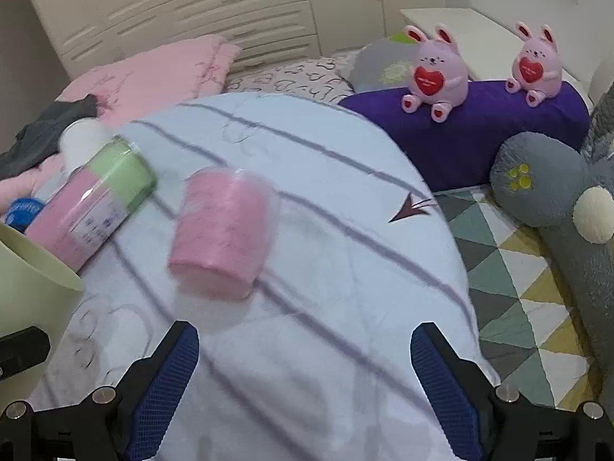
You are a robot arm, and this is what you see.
distance camera to the purple cushion at (452, 155): 58.4 centimeters
true width of the small pink cup at (226, 224): 6.2 centimeters
the striped cloth at (304, 453) or the small pink cup at (226, 224) in front: the striped cloth
